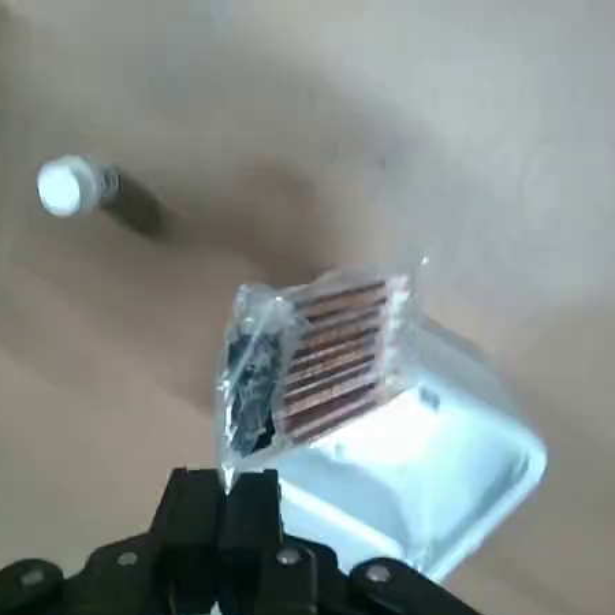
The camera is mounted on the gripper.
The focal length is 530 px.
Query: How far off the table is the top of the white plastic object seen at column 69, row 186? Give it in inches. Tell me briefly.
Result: Its top is 2.4 inches up.
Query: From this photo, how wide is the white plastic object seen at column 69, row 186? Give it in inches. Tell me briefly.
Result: It's about 1.6 inches across.
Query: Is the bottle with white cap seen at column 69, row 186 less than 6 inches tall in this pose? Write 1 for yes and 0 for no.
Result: 1
